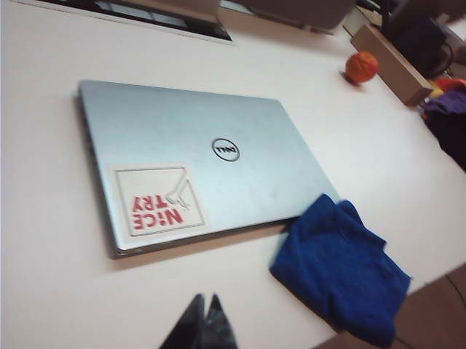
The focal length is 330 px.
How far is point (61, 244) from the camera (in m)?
0.293
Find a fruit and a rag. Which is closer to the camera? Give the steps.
Fruit: pixel (361, 67), depth ≈ 80.8 cm
Rag: pixel (342, 269), depth ≈ 40.9 cm
Compare the depths: 40.9 < 80.8
Closer to the camera: rag
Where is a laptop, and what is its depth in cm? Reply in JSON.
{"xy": [200, 159], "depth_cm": 40.7}
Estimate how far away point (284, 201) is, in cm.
43.0
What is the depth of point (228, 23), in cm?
74.1
